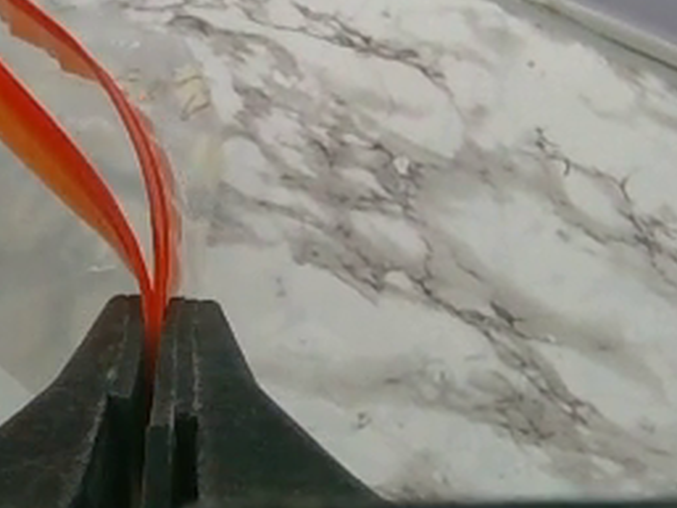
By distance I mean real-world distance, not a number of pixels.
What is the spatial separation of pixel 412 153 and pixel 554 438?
0.170 meters

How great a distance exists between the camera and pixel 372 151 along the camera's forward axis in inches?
22.42

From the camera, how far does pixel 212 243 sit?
52.4cm

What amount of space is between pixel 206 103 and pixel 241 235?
0.296ft

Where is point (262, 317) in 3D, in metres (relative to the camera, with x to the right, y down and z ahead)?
(-0.038, 0.030, 0.505)

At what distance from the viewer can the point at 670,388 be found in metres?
0.512

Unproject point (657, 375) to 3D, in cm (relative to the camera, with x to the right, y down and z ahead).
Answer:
(14.9, 5.6, 51.5)

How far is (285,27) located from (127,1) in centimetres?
9.7

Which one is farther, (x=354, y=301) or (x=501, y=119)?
(x=501, y=119)

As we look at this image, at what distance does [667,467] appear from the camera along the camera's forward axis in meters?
0.490

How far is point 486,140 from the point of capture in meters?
0.583

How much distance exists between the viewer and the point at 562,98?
1.993 feet

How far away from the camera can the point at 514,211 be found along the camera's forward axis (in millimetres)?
558

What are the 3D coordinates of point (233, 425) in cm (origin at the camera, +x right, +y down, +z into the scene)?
(-1.0, 1.6, 9.6)

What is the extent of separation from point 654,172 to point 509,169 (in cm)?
7.9

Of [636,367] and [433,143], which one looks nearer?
[636,367]

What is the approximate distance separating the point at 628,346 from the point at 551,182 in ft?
0.327

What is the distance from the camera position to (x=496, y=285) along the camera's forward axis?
20.93 inches

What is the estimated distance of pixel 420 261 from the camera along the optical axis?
534mm

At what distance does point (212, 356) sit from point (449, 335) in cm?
40.3
